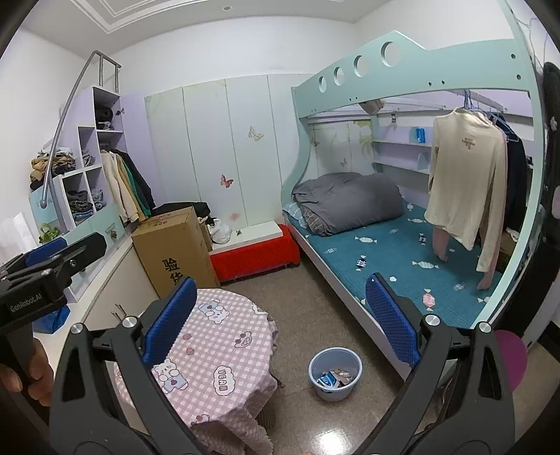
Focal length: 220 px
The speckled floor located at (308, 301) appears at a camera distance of 159 cm.
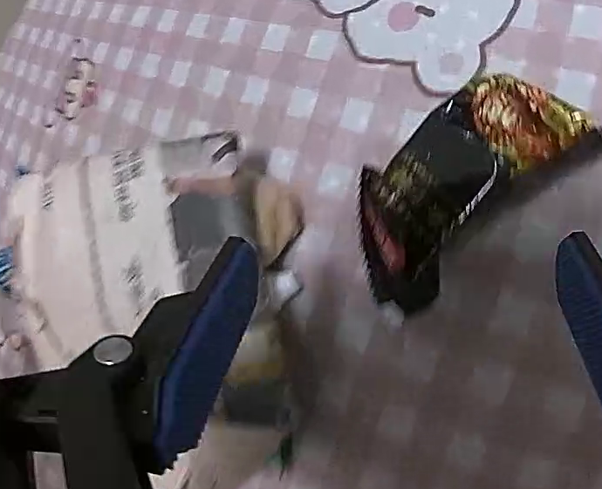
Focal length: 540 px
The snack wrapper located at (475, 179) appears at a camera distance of 14 cm.
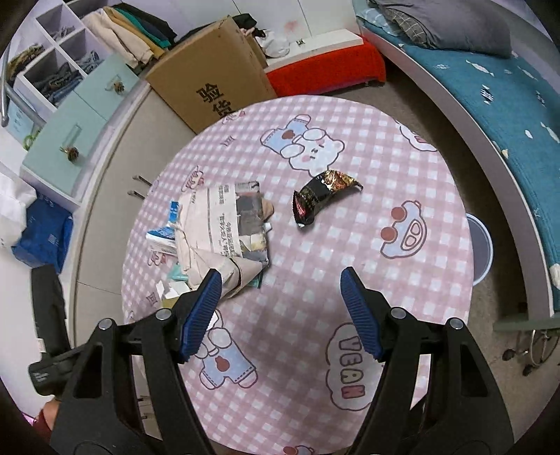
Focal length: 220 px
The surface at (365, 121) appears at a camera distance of 27 cm.
